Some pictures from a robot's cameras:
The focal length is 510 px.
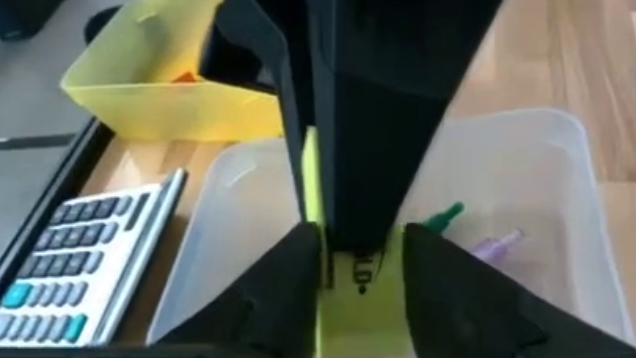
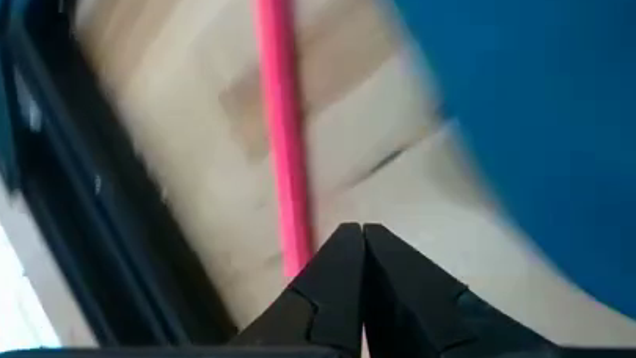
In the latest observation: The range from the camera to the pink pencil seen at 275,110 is 0.14 m.
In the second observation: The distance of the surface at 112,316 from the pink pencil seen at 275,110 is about 0.13 m.
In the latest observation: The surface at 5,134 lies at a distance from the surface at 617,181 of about 0.22 m.
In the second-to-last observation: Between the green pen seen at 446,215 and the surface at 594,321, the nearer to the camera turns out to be the surface at 594,321.
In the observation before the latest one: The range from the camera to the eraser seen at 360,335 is 0.11 m.
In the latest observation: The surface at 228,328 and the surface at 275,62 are 0.10 m apart.
